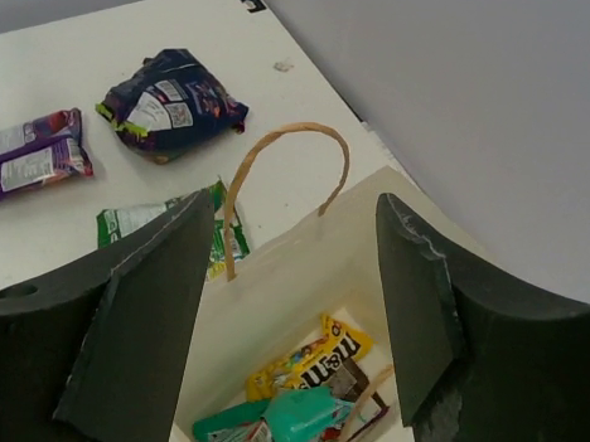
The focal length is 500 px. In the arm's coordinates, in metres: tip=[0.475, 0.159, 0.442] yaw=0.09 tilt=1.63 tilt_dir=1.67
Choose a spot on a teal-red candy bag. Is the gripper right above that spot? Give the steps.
Teal-red candy bag: pixel (290, 421)
Where the gripper would land: below the image
Error right in the image ≈ 0.019 m
Error up in the image ≈ 0.017 m
Image right, in the arm's axes = (cos(yaw), sin(yaw)) = (cos(0.09), sin(0.09)) = (0.996, 0.090)
Image up, in the arm's axes = (-sin(yaw), cos(yaw)) = (-0.090, 0.996)
Move = error right × image right + error up × image up = 0.019 × (0.996, 0.090) + 0.017 × (-0.090, 0.996) = (0.017, 0.019) m
New position = tip + move = (0.475, 0.159) + (0.017, 0.019) = (0.492, 0.178) m
Length of the move = √(0.017² + 0.019²) = 0.025 m
Lined up (within 0.02 m)? 0.025 ≥ 0.02, so no
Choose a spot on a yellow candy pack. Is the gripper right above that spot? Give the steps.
Yellow candy pack: pixel (314, 353)
Where the gripper would land: below the image
Error right in the image ≈ 0.045 m
Error up in the image ≈ 0.097 m
Image right, in the arm's axes = (cos(yaw), sin(yaw)) = (cos(0.09), sin(0.09)) = (0.996, 0.090)
Image up, in the arm's axes = (-sin(yaw), cos(yaw)) = (-0.090, 0.996)
Move = error right × image right + error up × image up = 0.045 × (0.996, 0.090) + 0.097 × (-0.090, 0.996) = (0.036, 0.101) m
New position = tip + move = (0.475, 0.159) + (0.036, 0.101) = (0.511, 0.260) m
Length of the move = √(0.036² + 0.101²) = 0.107 m
Lined up (within 0.02 m)? 0.107 ≥ 0.02, so no
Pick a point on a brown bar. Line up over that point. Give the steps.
Brown bar: pixel (349, 382)
Where the gripper would land: below the image
Error right in the image ≈ 0.081 m
Error up in the image ≈ 0.071 m
Image right, in the arm's axes = (cos(yaw), sin(yaw)) = (cos(0.09), sin(0.09)) = (0.996, 0.090)
Image up, in the arm's axes = (-sin(yaw), cos(yaw)) = (-0.090, 0.996)
Move = error right × image right + error up × image up = 0.081 × (0.996, 0.090) + 0.071 × (-0.090, 0.996) = (0.074, 0.078) m
New position = tip + move = (0.475, 0.159) + (0.074, 0.078) = (0.549, 0.237) m
Length of the move = √(0.074² + 0.078²) = 0.108 m
Lined up before the move (within 0.02 m)? 0.108 ≥ 0.02, so no
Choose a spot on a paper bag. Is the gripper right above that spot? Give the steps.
Paper bag: pixel (290, 276)
Where the gripper would land: below the image
Error right in the image ≈ 0.010 m
Error up in the image ≈ 0.099 m
Image right, in the arm's axes = (cos(yaw), sin(yaw)) = (cos(0.09), sin(0.09)) = (0.996, 0.090)
Image up, in the arm's axes = (-sin(yaw), cos(yaw)) = (-0.090, 0.996)
Move = error right × image right + error up × image up = 0.010 × (0.996, 0.090) + 0.099 × (-0.090, 0.996) = (0.001, 0.100) m
New position = tip + move = (0.475, 0.159) + (0.001, 0.100) = (0.476, 0.259) m
Length of the move = √(0.001² + 0.100²) = 0.100 m
Lined up (within 0.02 m)? 0.100 ≥ 0.02, so no
